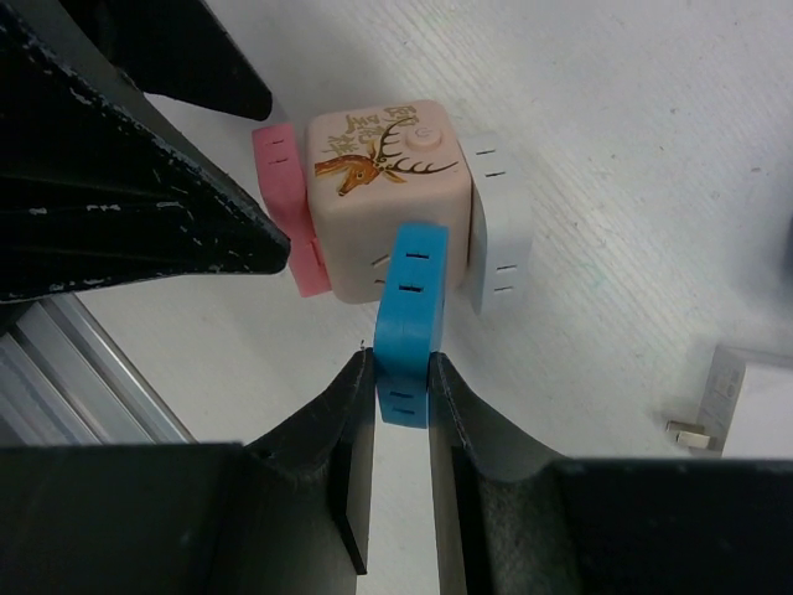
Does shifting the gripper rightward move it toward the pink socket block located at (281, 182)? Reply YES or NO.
NO.
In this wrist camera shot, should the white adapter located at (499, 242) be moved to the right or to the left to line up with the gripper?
Left.
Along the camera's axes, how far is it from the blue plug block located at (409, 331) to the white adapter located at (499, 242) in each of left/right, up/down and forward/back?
Right 1.2 inches, up 1.1 inches, forward 1.1 inches.
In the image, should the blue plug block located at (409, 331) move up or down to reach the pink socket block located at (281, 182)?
Up.
